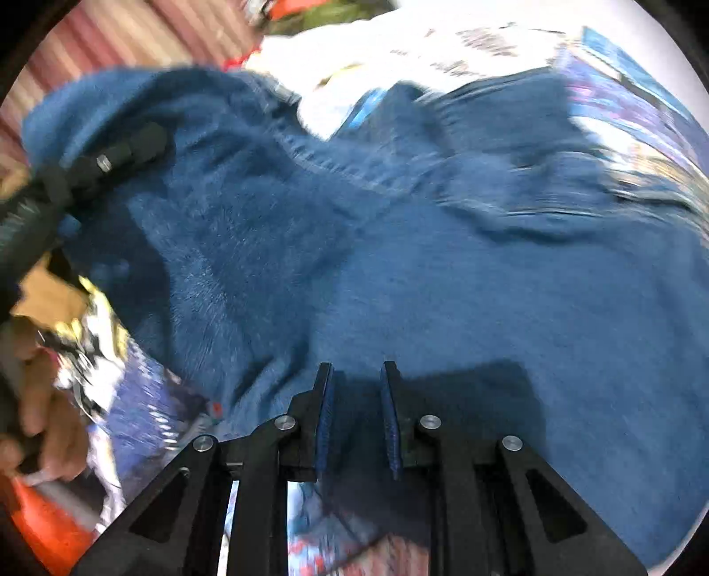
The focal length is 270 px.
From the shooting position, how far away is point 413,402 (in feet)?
0.283

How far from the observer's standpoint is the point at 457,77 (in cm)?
24.6

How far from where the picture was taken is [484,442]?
0.215 ft

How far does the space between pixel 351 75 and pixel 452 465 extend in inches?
17.21

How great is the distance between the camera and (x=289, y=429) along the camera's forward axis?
7.1 centimetres

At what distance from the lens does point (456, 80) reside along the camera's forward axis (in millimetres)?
244

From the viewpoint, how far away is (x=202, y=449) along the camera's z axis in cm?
5.8

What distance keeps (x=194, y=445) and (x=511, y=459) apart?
8.7 cm

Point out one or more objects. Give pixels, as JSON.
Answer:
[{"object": "big denim jacket", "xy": [465, 275]}]

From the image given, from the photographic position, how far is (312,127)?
0.253m

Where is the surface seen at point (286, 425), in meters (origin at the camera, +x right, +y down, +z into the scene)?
(-0.021, 0.037, 0.073)

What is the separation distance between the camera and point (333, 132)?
9.57 inches

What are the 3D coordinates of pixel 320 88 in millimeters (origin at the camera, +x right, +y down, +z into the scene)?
(-58, -332, 332)
